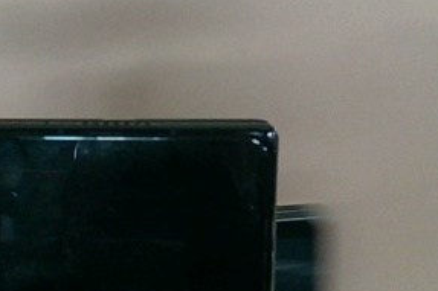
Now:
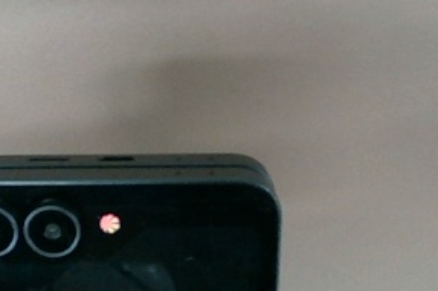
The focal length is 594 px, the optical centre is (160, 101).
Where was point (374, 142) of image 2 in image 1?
out of view
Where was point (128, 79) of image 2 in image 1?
hidden
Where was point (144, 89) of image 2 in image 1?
hidden
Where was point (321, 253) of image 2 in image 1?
out of view
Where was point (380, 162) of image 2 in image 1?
out of view
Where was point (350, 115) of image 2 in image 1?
out of view
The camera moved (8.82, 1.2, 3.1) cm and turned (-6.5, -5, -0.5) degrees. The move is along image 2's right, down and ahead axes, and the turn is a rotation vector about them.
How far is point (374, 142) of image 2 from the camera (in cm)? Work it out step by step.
In image 1: out of view, so can't triangulate
Estimated depth: about 27.4 cm
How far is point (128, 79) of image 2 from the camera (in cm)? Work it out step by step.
In image 1: hidden, so can't triangulate
Estimated depth: about 26.5 cm
